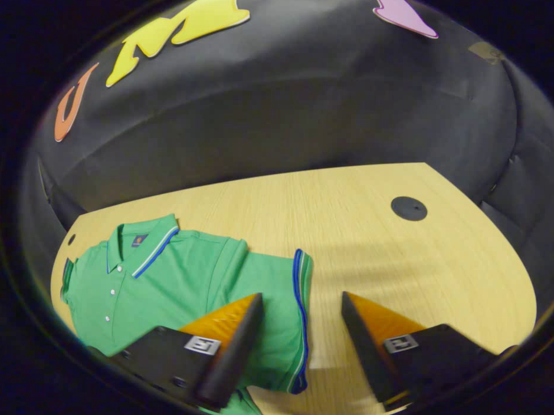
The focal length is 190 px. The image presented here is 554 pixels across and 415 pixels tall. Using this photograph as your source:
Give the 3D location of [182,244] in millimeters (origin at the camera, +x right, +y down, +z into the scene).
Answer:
(-129, 55, 228)

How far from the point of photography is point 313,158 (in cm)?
33.2

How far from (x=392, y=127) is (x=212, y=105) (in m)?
0.32

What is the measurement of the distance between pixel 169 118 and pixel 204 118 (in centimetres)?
7.2

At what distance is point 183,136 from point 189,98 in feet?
0.26

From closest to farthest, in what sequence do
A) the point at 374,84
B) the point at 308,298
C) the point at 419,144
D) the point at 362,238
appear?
1. the point at 308,298
2. the point at 362,238
3. the point at 374,84
4. the point at 419,144

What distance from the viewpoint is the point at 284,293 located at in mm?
157

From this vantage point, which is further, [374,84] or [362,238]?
[374,84]

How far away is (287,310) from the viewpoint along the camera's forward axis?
0.464ft

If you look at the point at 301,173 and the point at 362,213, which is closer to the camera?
the point at 362,213

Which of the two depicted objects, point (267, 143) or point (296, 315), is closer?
point (296, 315)

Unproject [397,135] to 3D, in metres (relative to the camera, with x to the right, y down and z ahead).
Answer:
(0.222, -0.160, 0.280)

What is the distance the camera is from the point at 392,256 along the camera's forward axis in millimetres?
162

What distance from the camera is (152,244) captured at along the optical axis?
0.749 feet

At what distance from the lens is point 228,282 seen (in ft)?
0.57

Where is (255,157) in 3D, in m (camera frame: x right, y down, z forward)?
(-0.040, -0.102, 0.331)

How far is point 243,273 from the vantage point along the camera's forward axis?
0.606 ft

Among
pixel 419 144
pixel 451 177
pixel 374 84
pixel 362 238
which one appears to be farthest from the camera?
pixel 451 177

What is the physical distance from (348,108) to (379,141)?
0.311 feet

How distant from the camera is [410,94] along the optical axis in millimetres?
212

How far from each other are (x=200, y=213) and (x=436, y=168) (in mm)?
502

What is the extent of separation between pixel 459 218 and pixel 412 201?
85 mm

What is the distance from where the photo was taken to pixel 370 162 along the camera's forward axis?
335 mm
